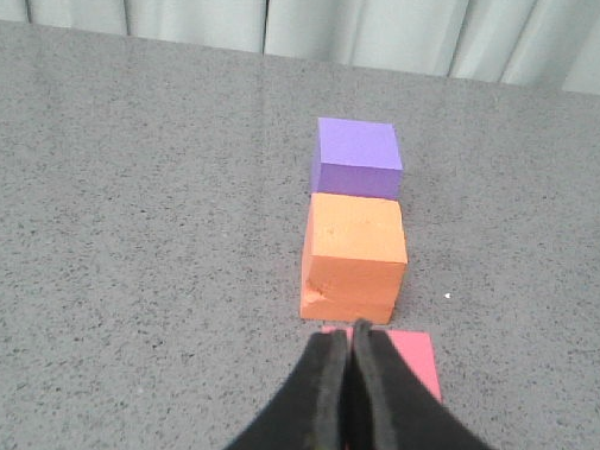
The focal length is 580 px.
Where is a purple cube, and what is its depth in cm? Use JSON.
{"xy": [355, 160], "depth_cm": 42.3}
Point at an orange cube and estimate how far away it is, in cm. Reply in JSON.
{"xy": [353, 255], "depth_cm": 34.8}
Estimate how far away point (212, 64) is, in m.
0.608
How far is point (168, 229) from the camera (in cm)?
42.5
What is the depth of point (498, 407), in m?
0.359
